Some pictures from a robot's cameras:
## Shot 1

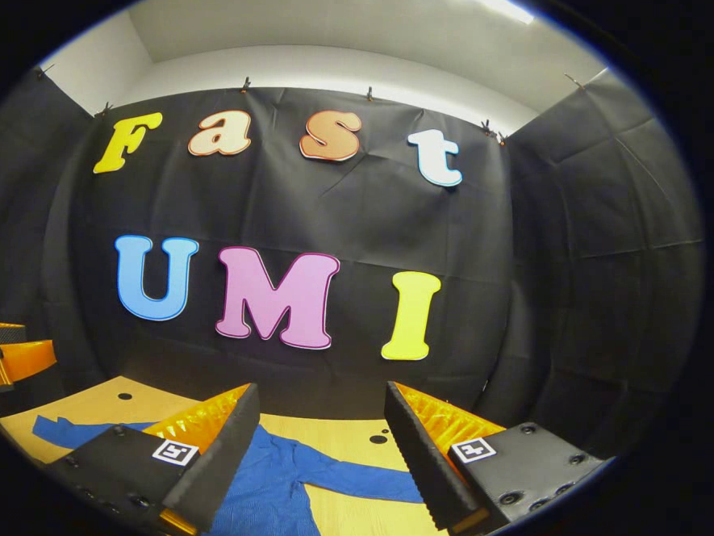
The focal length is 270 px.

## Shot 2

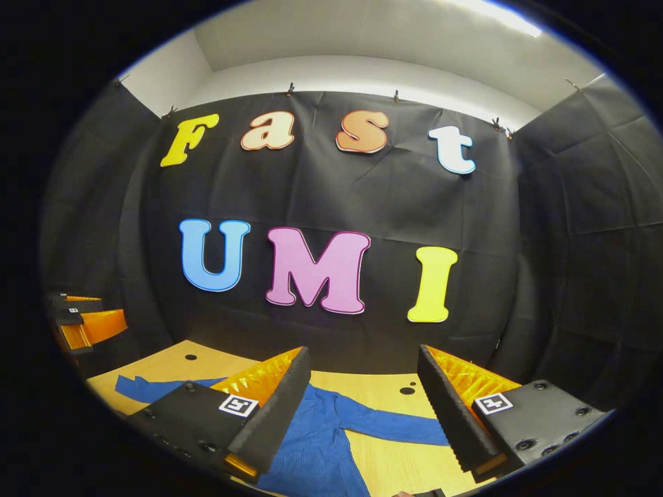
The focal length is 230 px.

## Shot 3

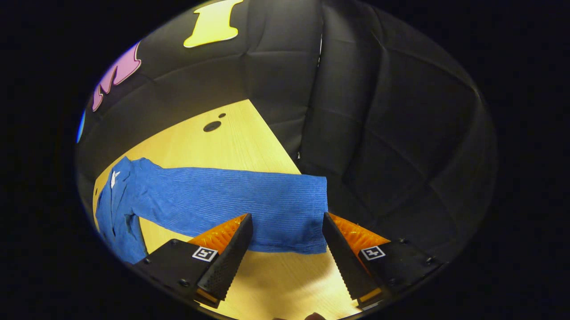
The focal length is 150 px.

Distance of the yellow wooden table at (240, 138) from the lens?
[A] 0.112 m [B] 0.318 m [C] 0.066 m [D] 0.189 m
B
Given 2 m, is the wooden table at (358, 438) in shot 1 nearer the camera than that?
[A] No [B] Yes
B
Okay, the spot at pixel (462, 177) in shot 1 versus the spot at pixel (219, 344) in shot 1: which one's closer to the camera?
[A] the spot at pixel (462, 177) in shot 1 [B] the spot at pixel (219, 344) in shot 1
B
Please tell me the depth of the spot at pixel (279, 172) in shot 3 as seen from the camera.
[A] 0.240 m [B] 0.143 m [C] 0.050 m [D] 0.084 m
A
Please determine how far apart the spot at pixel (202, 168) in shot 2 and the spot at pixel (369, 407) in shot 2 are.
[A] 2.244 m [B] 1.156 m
B
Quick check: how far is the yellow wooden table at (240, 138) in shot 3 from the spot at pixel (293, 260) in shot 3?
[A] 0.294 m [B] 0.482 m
A
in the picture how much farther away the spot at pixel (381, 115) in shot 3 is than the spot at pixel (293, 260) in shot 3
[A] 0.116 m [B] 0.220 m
B
